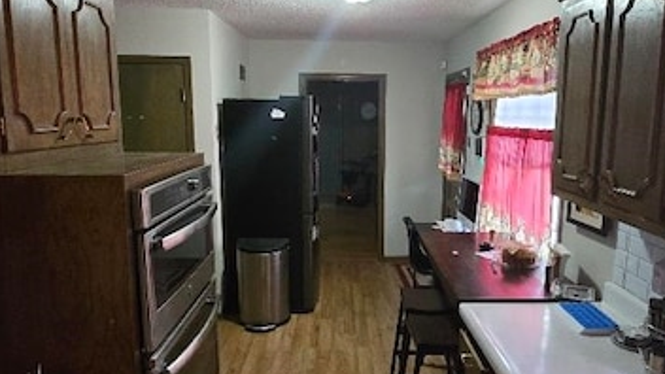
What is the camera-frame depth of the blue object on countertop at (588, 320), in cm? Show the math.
Opposite edges: (558, 303), (618, 330)
Real size across the line of sight ≈ 24.8 cm
Size in the image = √((618 − 558)² + (330 − 303)²) = 66 px
Focal length ≈ 520 px
Distance = focal length × real size ÷ size in the image = 520 × 24.8 ÷ 66 = 195.4 cm
